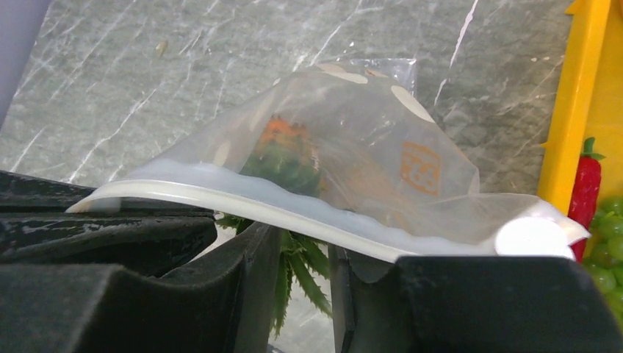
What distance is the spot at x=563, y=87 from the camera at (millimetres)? Maybe 266 millimetres.
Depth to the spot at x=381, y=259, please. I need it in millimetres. Looks like 85 millimetres.
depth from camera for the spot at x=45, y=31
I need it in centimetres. Its depth is about 41 centimetres.
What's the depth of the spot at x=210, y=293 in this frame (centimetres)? Maybe 5 centimetres.
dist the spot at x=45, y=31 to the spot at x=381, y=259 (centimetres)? It comes to 54 centimetres.
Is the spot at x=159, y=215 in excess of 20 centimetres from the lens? No
